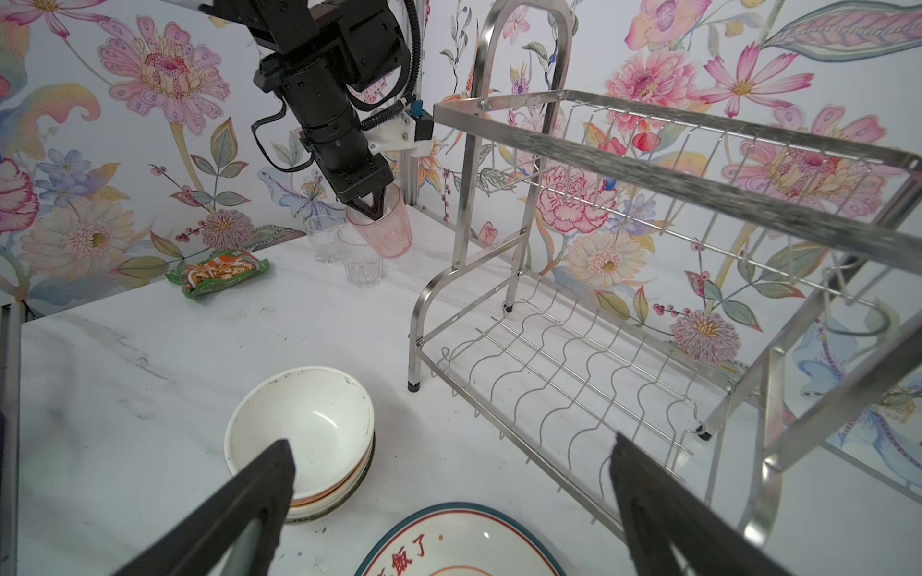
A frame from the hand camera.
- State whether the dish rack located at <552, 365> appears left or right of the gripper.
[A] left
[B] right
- B
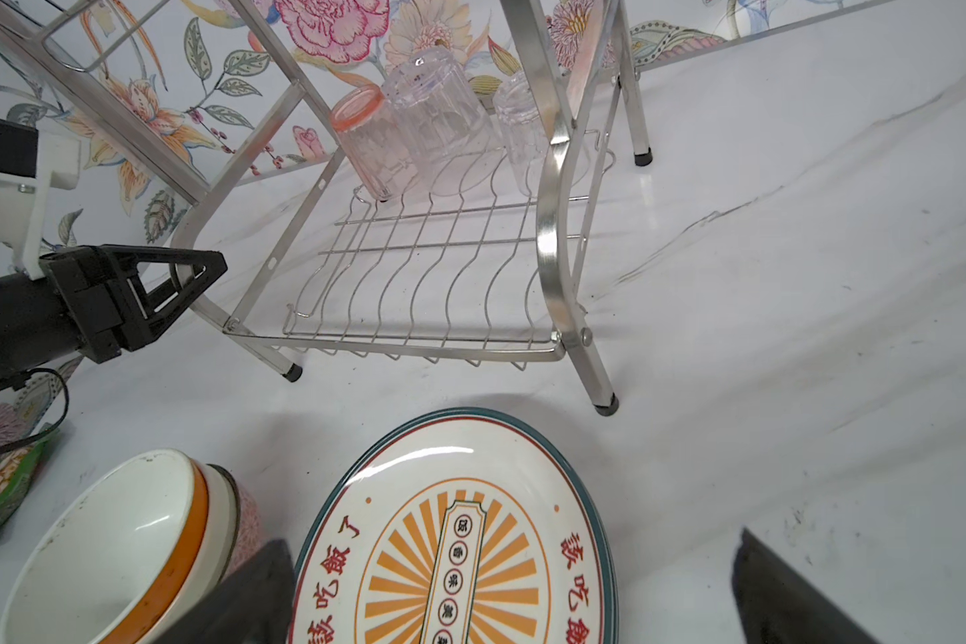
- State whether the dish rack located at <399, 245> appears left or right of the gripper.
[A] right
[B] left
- B
